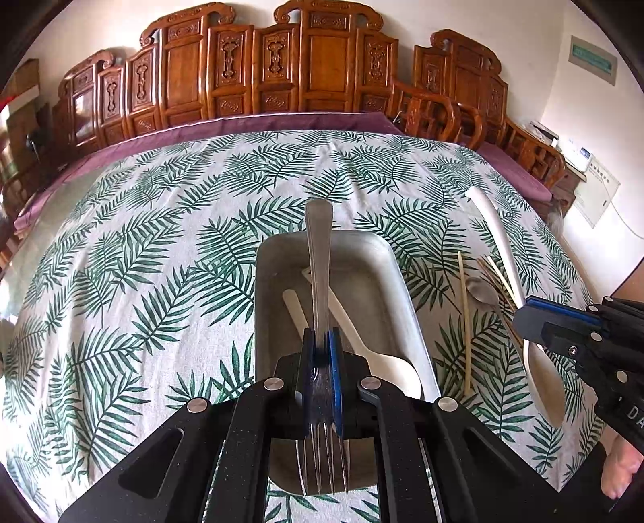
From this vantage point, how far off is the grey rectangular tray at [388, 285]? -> Approximately 9.2 inches
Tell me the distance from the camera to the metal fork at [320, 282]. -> Approximately 5.2 inches
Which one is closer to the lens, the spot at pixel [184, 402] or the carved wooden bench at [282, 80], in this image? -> The spot at pixel [184, 402]
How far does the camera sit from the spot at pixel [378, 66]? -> Approximately 34.4 inches
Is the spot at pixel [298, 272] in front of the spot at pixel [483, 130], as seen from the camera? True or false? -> True
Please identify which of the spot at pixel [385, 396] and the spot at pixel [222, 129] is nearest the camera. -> The spot at pixel [385, 396]
